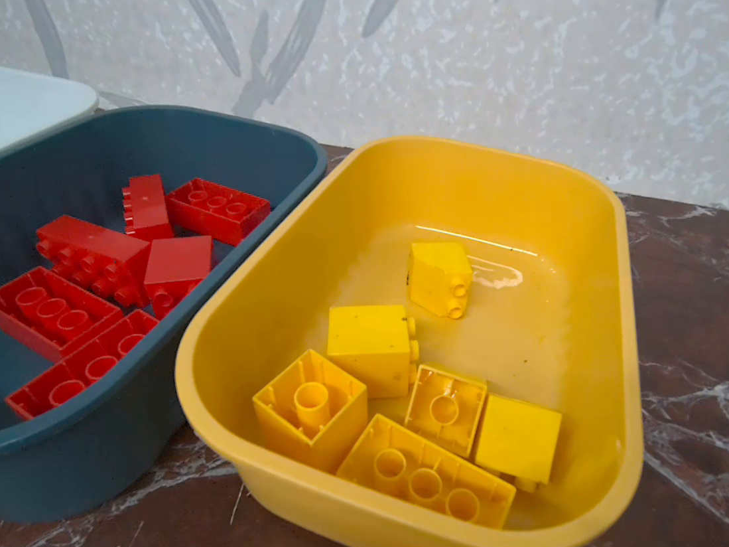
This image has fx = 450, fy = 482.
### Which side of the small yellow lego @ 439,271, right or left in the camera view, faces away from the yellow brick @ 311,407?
Right

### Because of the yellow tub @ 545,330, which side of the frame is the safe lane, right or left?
Left

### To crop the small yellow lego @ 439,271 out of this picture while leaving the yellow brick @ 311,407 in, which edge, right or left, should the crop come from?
Right

